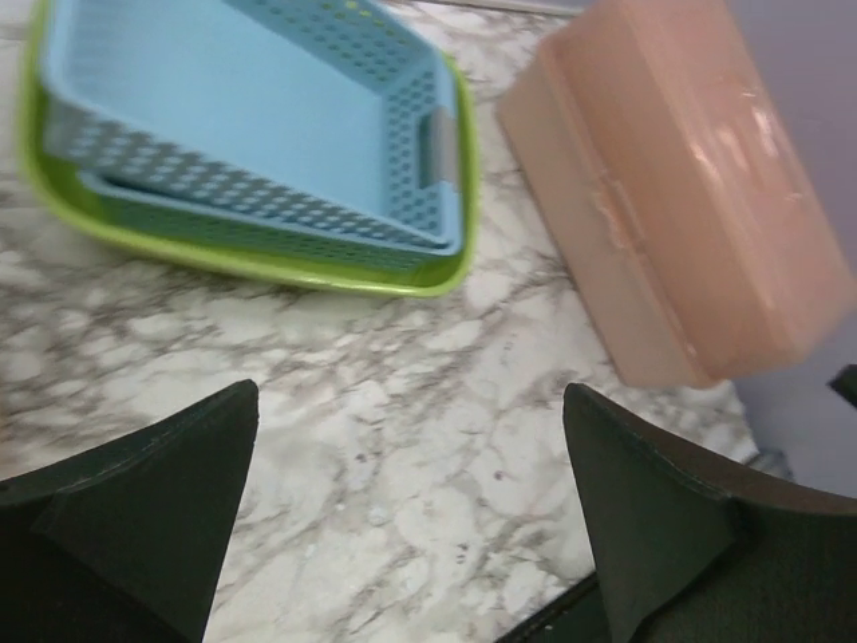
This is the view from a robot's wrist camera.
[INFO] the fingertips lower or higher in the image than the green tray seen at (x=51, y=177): Lower
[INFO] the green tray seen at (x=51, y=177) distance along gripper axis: 21 centimetres
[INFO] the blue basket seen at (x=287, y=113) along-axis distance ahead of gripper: 36 centimetres
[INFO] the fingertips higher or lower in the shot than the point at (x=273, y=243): Lower
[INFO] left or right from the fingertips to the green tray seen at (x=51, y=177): Left
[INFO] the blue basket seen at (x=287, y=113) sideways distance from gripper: 12 centimetres left
